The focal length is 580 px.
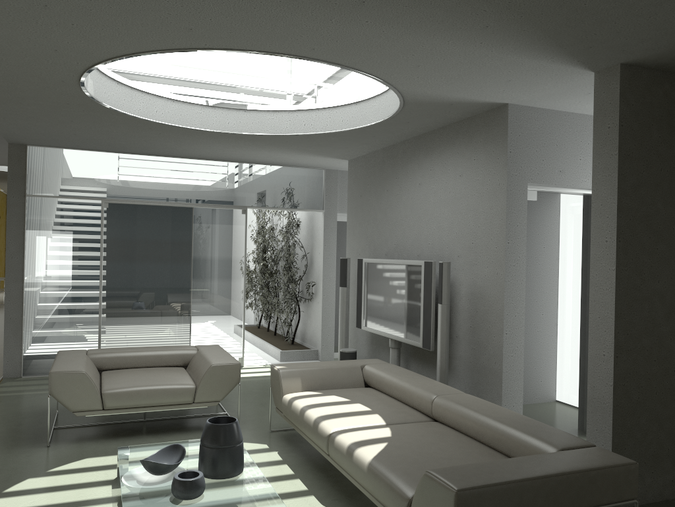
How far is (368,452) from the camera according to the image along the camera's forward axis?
10.6 feet

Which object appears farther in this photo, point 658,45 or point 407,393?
point 407,393

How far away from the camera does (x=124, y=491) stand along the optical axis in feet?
10.4

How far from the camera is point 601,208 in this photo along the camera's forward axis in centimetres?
364

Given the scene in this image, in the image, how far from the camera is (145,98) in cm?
528

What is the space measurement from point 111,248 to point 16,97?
8.97ft

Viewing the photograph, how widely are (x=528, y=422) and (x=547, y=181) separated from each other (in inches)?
83.0

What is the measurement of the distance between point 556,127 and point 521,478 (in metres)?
3.09

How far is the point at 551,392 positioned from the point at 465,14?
3.30 metres

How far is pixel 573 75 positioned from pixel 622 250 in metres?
1.18

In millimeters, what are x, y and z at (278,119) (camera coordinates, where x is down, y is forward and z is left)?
(-1344, 5858, 591)

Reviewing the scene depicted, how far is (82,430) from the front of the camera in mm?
4853

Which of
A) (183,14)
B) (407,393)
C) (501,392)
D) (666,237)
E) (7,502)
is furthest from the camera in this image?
(501,392)

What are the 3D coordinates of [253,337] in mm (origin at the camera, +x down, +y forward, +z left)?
(1357, 9510, 1367)

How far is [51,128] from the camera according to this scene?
5838 mm

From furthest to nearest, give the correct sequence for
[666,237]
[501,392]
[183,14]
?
1. [501,392]
2. [666,237]
3. [183,14]

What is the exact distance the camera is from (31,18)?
9.97 feet

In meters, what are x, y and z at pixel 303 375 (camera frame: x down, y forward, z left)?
(0.99, 4.74, 0.28)

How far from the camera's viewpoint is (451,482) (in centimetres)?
243

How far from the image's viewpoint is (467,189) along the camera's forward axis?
16.3 ft

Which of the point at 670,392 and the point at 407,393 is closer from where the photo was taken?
the point at 670,392

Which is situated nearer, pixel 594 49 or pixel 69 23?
pixel 69 23

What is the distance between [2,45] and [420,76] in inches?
101
